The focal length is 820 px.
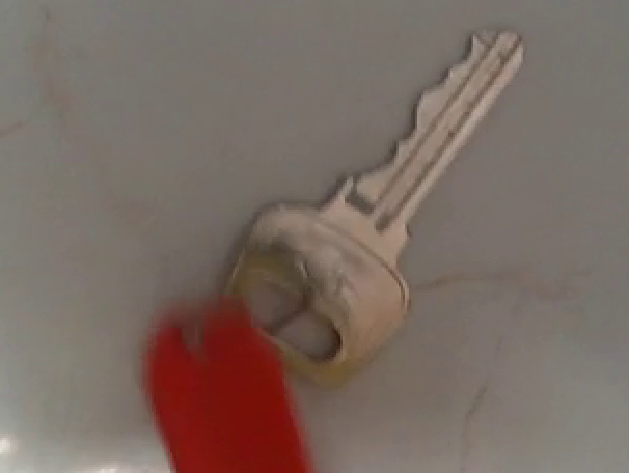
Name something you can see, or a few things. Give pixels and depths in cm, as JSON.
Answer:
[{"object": "blurred red tag", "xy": [237, 463], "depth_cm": 10.5}, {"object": "silvery key", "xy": [389, 227], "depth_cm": 11.4}]

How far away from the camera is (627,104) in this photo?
0.117 metres

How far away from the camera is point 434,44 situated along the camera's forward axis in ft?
0.360

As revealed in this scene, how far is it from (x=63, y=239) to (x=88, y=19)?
0.028m

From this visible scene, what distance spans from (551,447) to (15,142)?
9.0 centimetres

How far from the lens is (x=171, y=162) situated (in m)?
0.106

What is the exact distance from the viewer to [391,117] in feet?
0.362

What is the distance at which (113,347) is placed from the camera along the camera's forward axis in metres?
0.109

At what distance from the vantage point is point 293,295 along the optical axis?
0.368ft

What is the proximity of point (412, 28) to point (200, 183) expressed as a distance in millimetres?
33

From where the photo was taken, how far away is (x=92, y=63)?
0.333 feet

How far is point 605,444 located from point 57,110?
9.5 cm

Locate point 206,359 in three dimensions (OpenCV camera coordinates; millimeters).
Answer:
(-14, 16, 107)

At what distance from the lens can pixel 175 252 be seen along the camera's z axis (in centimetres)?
10.8

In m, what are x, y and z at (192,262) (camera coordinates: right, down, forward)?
(-0.017, 0.004, 0.109)
